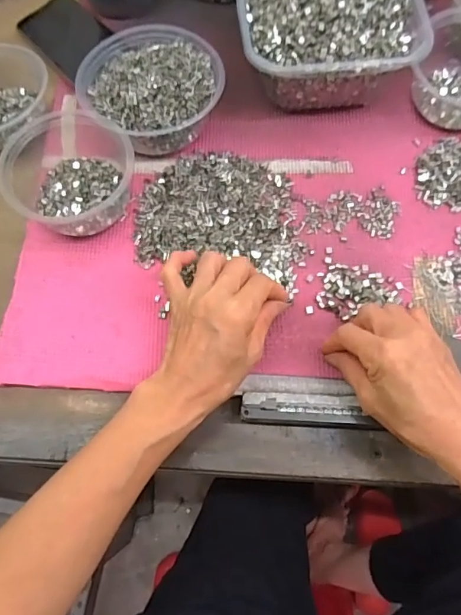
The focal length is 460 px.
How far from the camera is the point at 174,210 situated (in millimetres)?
437

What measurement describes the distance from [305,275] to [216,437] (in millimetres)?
163

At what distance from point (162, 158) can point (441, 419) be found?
0.348 metres

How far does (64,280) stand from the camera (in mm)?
426

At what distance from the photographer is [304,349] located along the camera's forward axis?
0.399 metres

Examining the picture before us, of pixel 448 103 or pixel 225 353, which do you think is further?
pixel 448 103

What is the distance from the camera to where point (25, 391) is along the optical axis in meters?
0.400

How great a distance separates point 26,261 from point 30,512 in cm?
22.9

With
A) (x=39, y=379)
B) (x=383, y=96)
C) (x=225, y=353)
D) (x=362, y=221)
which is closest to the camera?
(x=225, y=353)

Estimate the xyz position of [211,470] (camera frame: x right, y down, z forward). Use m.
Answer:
(-0.015, 0.133, 0.379)

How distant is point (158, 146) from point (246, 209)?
0.351 feet

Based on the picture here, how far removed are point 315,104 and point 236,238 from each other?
16.9 centimetres

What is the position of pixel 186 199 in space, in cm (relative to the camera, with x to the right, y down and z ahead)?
(-4.2, -10.4, 44.7)

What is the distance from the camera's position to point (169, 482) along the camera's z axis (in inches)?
40.10

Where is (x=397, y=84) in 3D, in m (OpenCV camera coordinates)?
(0.176, -0.236, 0.491)

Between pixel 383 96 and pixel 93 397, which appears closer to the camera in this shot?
pixel 93 397

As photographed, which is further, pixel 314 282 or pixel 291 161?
pixel 291 161

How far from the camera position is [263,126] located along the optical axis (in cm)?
48.6

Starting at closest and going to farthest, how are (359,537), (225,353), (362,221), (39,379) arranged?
(225,353), (39,379), (362,221), (359,537)

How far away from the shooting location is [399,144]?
475 millimetres

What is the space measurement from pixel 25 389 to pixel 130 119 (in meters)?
0.258

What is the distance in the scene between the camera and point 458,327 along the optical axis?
0.402m

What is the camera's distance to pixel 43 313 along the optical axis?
0.413 m
